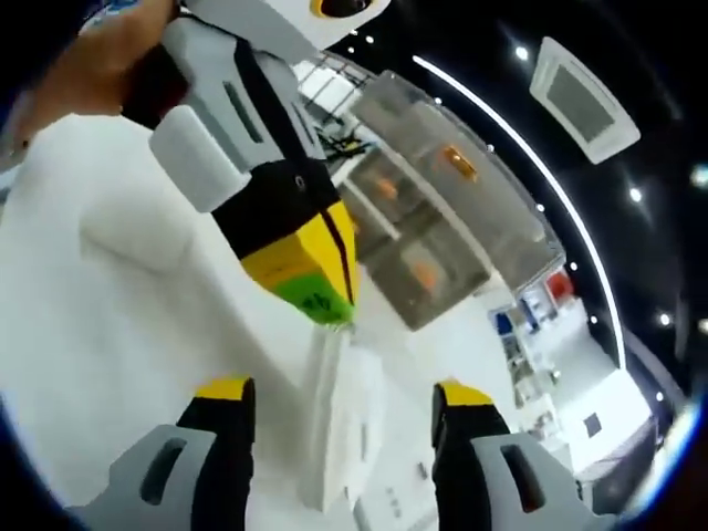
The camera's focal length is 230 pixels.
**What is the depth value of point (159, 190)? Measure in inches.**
5.5 inches.

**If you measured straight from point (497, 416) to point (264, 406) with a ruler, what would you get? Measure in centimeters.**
12.7 centimeters.

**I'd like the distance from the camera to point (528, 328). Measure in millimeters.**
3804 millimeters.

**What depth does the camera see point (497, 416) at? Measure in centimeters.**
6.0 centimeters.

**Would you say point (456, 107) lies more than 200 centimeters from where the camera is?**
Yes.

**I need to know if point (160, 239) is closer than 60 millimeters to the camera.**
No.

